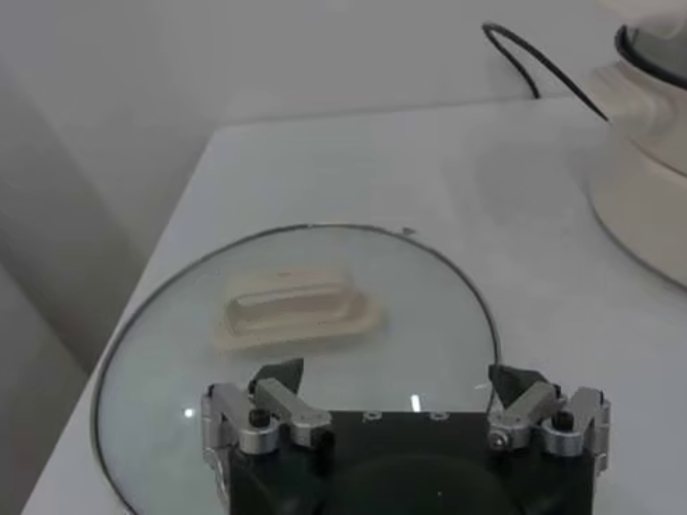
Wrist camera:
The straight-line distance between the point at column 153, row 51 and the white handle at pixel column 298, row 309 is 0.445 m.
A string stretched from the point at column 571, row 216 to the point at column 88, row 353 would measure 0.865 m.
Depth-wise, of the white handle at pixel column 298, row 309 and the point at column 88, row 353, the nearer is the white handle at pixel column 298, row 309.
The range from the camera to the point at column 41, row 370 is 0.689 m.
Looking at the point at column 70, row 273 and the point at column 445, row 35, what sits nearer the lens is the point at column 445, row 35.
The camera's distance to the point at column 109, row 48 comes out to 0.577 m.
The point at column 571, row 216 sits 0.422 m from the camera.
